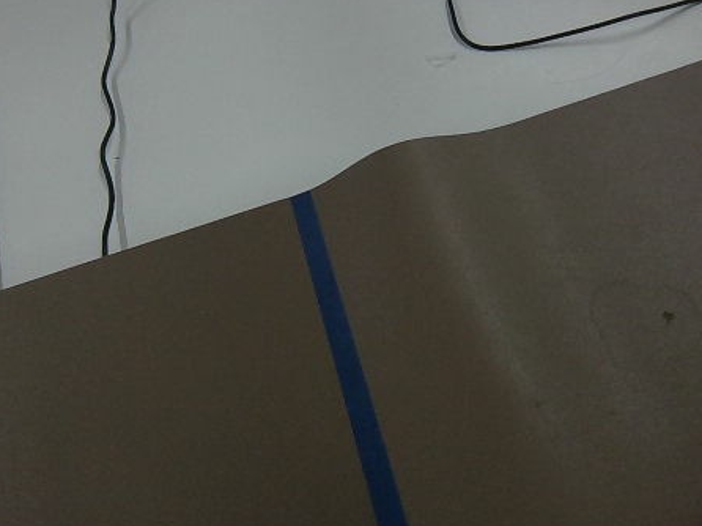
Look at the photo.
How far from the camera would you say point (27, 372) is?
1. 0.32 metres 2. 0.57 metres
1. 0.32 metres
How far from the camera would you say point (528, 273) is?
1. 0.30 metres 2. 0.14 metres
1. 0.30 metres
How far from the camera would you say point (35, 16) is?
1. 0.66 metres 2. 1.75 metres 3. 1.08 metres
1. 0.66 metres
